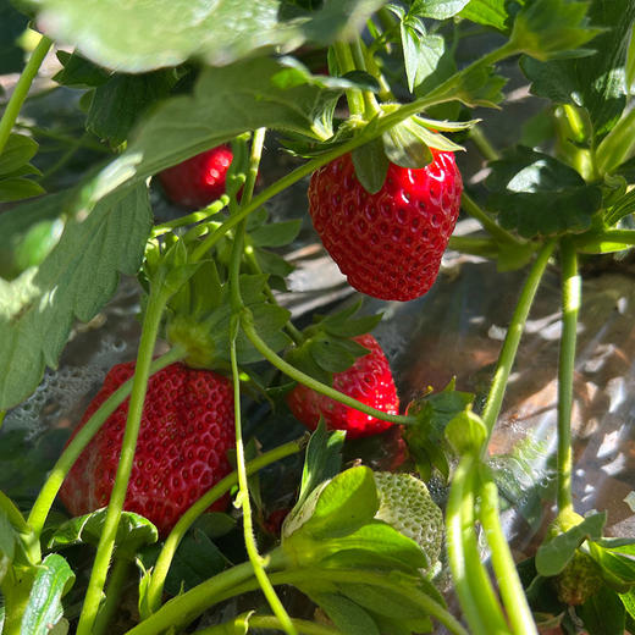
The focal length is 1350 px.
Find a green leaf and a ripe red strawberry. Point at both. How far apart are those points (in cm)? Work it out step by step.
Green leaf: pixel (216, 120), depth ≈ 23.2 cm
Ripe red strawberry: pixel (160, 446), depth ≈ 32.3 cm
Difference across the image ≈ 6.8 cm
Depth difference = 32.3 - 23.2 = 9.1 cm
Straight-line distance = sqrt(difference across the image^2 + depth difference^2) = sqrt(6.8^2 + 9.1^2) = 11.4 cm
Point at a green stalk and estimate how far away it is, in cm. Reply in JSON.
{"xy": [344, 148], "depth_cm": 27.6}
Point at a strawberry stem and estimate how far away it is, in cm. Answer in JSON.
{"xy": [566, 371], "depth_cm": 32.0}
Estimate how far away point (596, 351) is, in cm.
37.1
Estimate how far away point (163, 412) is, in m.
0.327
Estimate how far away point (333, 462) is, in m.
0.302
